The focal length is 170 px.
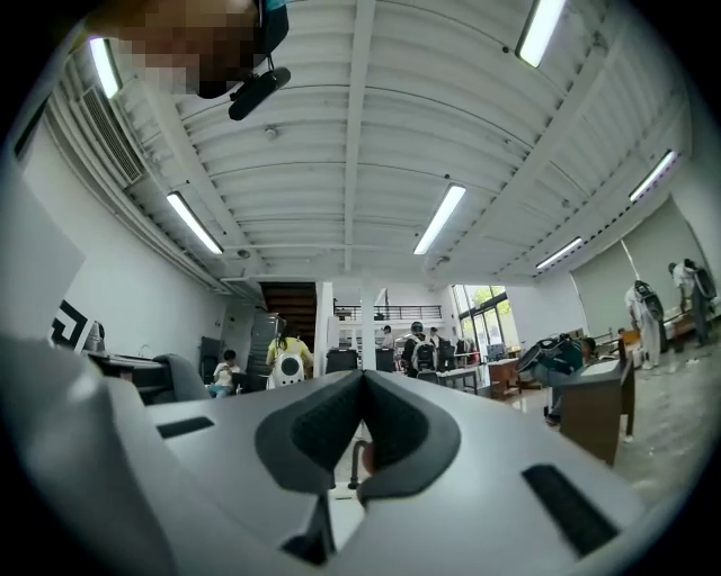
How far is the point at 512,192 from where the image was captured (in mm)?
1522

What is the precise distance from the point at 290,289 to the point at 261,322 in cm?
97.2

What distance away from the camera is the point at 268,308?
3.844 meters

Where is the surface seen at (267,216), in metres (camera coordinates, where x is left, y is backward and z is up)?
(1.341, -2.066, 0.989)

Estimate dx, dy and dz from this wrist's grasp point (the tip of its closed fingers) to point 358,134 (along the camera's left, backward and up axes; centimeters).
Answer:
(4.0, -100.0, 130.7)

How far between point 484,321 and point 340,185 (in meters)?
6.342

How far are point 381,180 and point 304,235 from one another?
4.689ft

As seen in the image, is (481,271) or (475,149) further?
(481,271)

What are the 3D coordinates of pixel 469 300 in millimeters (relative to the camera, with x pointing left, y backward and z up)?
(-3937, -5808, -493)

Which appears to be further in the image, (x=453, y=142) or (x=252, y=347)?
(x=252, y=347)

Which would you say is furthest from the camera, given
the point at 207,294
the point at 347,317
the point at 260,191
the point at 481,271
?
the point at 347,317

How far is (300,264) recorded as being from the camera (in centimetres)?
324.0

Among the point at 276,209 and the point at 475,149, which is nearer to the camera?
the point at 475,149

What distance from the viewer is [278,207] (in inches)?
77.05

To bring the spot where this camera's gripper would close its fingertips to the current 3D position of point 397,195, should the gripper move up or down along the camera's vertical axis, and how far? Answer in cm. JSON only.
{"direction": "up", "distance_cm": 118.0}

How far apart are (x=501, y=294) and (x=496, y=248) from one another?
117.22 inches

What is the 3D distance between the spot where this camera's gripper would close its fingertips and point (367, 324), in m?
3.002

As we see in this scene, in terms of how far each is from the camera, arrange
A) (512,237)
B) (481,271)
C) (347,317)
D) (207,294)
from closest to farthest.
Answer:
1. (512,237)
2. (207,294)
3. (481,271)
4. (347,317)

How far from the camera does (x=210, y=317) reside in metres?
3.094

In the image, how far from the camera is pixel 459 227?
240.4 cm

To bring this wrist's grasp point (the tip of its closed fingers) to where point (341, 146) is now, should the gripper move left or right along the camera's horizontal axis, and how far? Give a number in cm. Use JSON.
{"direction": "left", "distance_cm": 20.8}

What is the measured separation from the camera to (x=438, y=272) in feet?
12.074

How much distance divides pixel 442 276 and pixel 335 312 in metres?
3.208

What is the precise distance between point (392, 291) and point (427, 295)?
1276 millimetres

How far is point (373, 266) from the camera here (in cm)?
347.0

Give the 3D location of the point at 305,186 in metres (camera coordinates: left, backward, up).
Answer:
(0.670, -1.718, 1.165)

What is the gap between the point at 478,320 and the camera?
5624 mm
